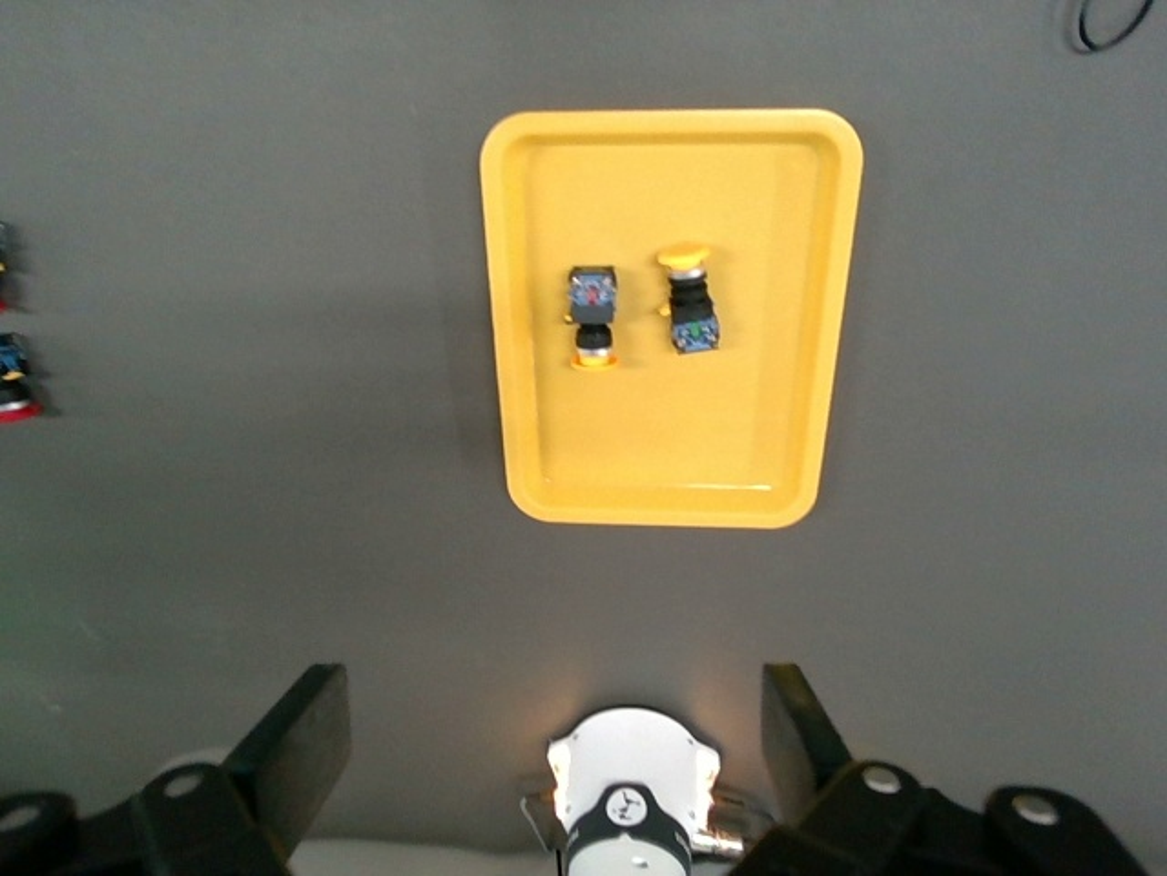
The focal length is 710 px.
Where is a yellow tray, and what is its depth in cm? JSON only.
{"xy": [699, 438], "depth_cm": 61.5}
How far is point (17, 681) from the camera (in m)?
0.830
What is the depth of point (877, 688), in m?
0.725
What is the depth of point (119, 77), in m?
0.523
